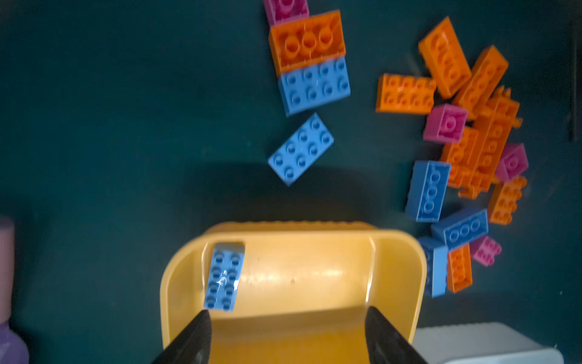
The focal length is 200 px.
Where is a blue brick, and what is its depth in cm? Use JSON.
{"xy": [310, 140], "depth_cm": 20.2}
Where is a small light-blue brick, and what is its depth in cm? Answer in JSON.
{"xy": [431, 172], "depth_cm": 23.2}
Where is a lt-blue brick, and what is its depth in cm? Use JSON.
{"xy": [221, 290], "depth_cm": 21.4}
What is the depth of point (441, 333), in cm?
30.2
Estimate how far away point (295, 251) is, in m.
0.24
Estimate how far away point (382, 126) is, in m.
0.23
